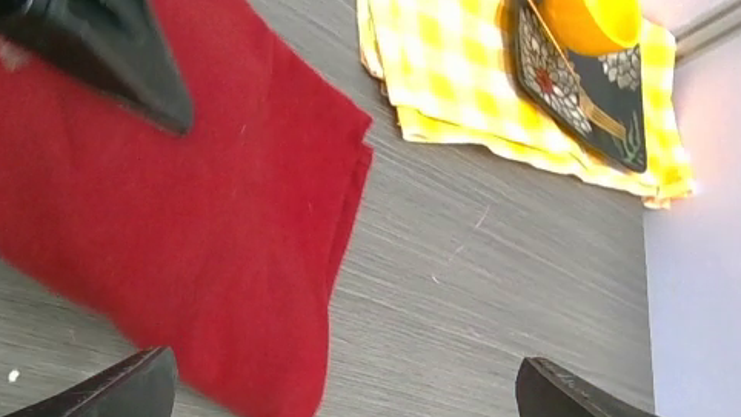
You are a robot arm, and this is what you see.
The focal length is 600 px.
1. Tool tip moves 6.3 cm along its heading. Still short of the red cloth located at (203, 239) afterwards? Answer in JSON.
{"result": true}
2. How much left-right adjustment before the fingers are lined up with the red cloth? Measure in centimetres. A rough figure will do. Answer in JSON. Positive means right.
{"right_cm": -7}
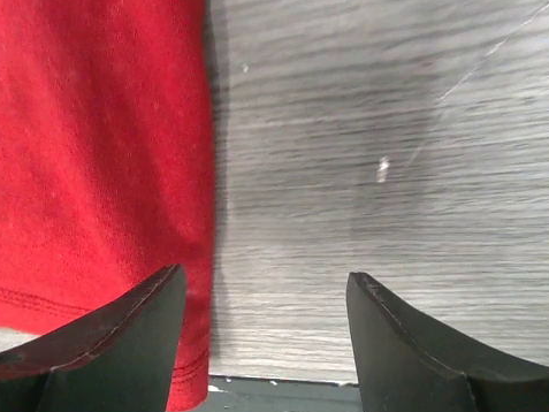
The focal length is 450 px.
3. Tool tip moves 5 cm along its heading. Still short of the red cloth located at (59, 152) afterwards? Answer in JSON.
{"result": false}
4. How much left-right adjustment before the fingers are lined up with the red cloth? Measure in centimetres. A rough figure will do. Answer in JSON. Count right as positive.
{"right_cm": -7}
